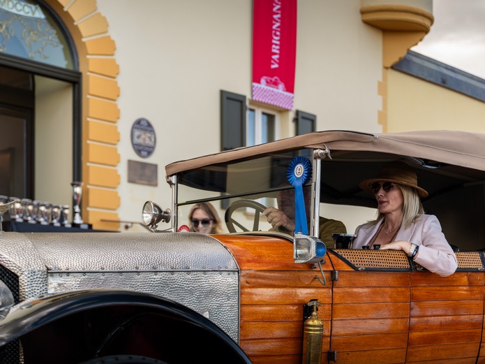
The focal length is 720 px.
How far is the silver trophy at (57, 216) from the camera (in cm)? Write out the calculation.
Opposite edges: (56, 204), (56, 226)
True span ≈ 22.7 cm
Apparent span = 226 − 204 = 22 px
Distance = focal length × true span / apparent span = 720 × 22.7 / 22 = 742.9 cm
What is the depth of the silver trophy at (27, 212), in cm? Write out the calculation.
Opposite edges: (28, 198), (29, 222)
True span ≈ 24.3 cm
Apparent span = √((29 − 28)² + (222 − 198)²) = 24 px
Distance = focal length × true span / apparent span = 720 × 24.3 / 24 = 729.0 cm
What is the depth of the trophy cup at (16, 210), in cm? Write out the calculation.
Opposite edges: (15, 197), (15, 220)
True span ≈ 22.8 cm
Apparent span = 220 − 197 = 23 px
Distance = focal length × true span / apparent span = 720 × 22.8 / 23 = 713.7 cm
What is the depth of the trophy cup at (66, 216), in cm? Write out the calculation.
Opposite edges: (66, 205), (64, 226)
True span ≈ 23.6 cm
Apparent span = √((66 − 64)² + (226 − 205)²) = 21 px
Distance = focal length × true span / apparent span = 720 × 23.6 / 21 = 809.1 cm
